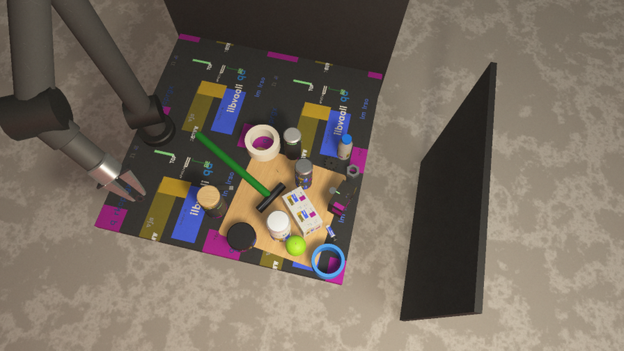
Tell me how far into the scene the can at pixel (x=292, y=143) sits, measured from the camera. I need it in millimeters.
=> 1153
I need to know: is the spot at (x=113, y=161) nearer the camera than the spot at (x=232, y=10) is? (yes/no)
=> Yes.
Say whether the spot at (x=118, y=37) sits closer to the lens than the box at pixel (x=302, y=212) does. (yes/no)
=> No.
Which is closer to the camera if you compare the spot at (x=310, y=289) and the spot at (x=434, y=271)?
=> spot at (x=434, y=271)
Depth of the spot at (x=32, y=125) from the viewer in millimeters?
=> 730
